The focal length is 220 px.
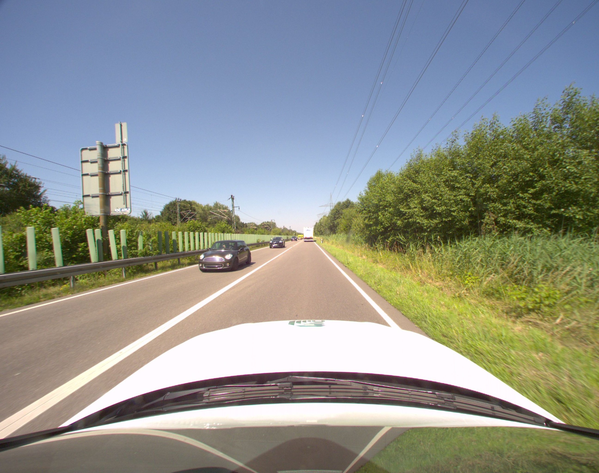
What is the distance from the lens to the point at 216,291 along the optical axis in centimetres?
638

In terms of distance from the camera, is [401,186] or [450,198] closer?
[450,198]

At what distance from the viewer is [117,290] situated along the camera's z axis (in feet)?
22.3

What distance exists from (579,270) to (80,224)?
1586cm

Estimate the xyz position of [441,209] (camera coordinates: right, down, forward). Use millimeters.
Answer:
(5801, -1055, 9402)

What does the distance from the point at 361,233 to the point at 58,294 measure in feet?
84.4

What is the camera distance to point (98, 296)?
615cm

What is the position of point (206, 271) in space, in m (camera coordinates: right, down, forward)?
(-4.42, 1.65, 10.22)

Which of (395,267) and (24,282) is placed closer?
(24,282)

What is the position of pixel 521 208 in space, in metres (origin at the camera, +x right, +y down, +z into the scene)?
(8.08, -0.97, 8.32)

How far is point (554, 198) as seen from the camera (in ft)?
25.6

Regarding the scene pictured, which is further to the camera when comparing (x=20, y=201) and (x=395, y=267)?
(x=20, y=201)

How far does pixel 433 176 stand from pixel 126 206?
15.0 metres

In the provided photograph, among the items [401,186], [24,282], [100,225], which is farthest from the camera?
[401,186]

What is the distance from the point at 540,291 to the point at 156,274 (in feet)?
41.5

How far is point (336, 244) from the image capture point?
31886mm

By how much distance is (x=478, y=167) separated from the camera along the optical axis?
29.2 ft

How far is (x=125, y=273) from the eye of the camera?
949 centimetres

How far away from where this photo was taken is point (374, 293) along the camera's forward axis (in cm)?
592

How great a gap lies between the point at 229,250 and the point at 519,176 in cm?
1233

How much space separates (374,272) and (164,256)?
10.3 m

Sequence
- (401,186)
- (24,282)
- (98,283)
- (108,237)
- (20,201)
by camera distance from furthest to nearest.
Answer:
(20,201), (401,186), (108,237), (98,283), (24,282)

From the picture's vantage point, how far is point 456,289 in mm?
6000
